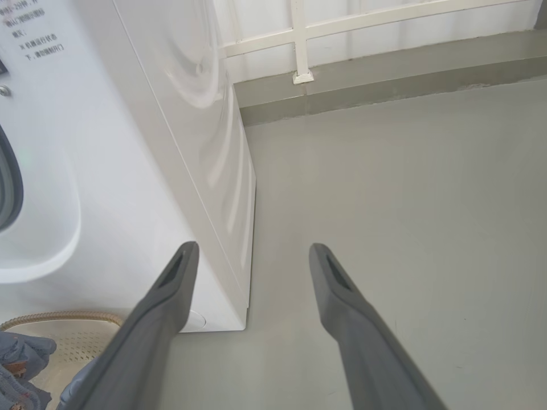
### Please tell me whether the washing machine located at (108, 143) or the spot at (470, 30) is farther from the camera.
The spot at (470, 30).

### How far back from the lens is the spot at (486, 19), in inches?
39.0 in.

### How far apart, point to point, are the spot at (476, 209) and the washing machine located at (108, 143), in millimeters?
637 mm.

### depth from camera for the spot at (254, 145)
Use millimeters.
897 mm.

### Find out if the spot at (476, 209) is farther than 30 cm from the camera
Yes.

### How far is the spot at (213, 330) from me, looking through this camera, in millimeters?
445 mm.

